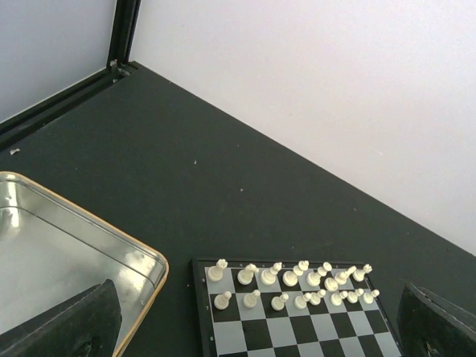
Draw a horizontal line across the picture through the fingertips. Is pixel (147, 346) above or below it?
Pixel (147, 346) appears below the fingertips in the picture.
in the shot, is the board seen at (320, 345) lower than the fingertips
Yes.
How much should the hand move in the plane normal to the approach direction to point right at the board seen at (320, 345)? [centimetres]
Shift 6.8 cm right and 24.1 cm down.
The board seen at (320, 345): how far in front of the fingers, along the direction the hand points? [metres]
The board seen at (320, 345) is 0.181 m ahead.
